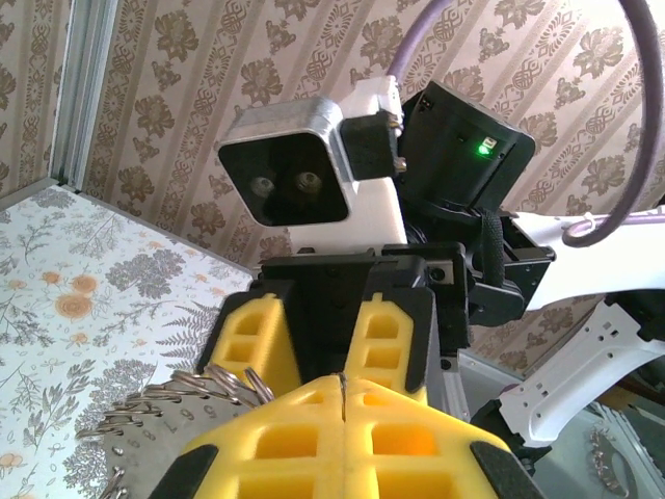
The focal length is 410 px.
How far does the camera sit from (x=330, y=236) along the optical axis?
182 millimetres

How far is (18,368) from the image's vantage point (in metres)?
0.42

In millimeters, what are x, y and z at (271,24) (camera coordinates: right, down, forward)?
(-95, -332, 591)

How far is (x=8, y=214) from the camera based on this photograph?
57.0cm

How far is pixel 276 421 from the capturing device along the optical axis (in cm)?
7.1

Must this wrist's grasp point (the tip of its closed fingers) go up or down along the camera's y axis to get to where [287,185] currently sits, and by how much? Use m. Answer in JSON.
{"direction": "up", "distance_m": 0.058}

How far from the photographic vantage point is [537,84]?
0.60 m

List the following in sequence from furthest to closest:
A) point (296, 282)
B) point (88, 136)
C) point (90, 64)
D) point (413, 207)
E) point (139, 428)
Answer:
point (88, 136) → point (90, 64) → point (413, 207) → point (296, 282) → point (139, 428)

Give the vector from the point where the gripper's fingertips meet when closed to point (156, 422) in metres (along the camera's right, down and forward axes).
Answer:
(-0.056, 0.018, 0.028)

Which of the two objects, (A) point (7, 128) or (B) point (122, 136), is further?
(B) point (122, 136)

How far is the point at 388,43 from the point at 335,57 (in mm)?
81

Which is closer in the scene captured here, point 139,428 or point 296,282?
point 139,428

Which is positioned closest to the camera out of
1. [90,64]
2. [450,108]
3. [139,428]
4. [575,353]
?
[139,428]

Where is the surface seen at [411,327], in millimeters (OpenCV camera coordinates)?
(24, 24, 126)

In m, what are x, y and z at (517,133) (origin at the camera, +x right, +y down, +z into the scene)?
(0.095, -0.061, 0.210)

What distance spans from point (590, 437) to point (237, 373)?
0.94 meters

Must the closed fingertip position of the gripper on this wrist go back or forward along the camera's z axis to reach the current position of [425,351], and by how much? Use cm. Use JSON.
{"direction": "forward", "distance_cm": 2.5}

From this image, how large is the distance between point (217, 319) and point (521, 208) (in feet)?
2.19

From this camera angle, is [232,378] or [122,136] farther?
[122,136]

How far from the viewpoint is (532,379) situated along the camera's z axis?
0.48 meters

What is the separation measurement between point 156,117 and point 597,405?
1111 millimetres

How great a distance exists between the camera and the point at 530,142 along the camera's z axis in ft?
0.72

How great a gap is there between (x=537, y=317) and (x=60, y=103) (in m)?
0.94

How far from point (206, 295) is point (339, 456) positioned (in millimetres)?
606

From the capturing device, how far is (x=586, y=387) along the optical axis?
0.43 metres

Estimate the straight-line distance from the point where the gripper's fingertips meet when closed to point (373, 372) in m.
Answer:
0.03

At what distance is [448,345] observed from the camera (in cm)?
17.1
